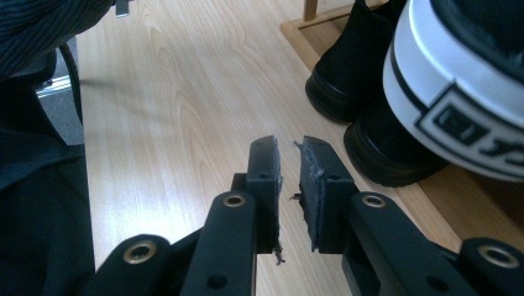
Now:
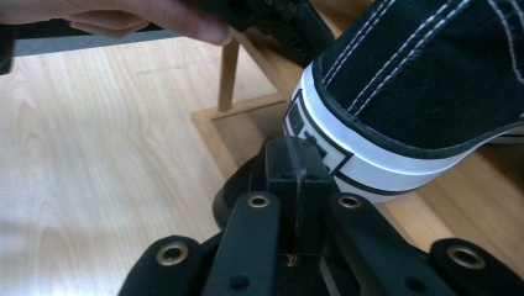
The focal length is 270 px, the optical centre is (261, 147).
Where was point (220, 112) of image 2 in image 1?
[305, 22]
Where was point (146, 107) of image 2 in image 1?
[241, 24]
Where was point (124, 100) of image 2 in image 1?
[223, 20]
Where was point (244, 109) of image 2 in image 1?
[327, 18]
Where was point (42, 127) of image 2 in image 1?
[167, 43]
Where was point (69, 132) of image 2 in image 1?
[186, 46]
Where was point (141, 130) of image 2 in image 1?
[239, 41]
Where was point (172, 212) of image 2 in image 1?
[271, 98]
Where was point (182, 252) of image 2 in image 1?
on the gripper
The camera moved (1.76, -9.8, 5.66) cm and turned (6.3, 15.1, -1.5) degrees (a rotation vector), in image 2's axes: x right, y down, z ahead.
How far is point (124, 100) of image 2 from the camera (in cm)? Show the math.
Same point in image 1: (223, 20)
Lens distortion: small
Without the rotation = (223, 20) rotated by (-6.3, -15.1, 1.5) degrees = (153, 45)
Shift in y = 45 - 100 = -55 px
Pixels from centre = 45 - 147 = -102 px
Depth = (focal length × move down - pixels from centre × move ahead) / shift = (270 × (-9.8) - (-102) × 5.66) / (-55) = (-2646 - (-577.32)) / (-55) = -2068.68 / (-55) = 37.6 cm
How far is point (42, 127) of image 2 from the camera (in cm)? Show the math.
Same point in image 1: (167, 43)
Lens distortion: small
Without the rotation = (167, 43) rotated by (-6.3, -15.1, 1.5) degrees = (86, 61)
Shift in y = 61 - 127 = -66 px
Pixels from centre = 61 - 147 = -86 px
Depth = (focal length × move down - pixels from centre × move ahead) / shift = (270 × (-9.8) - (-86) × 5.66) / (-66) = (-2646 - (-486.76)) / (-66) = -2159.24 / (-66) = 32.7 cm
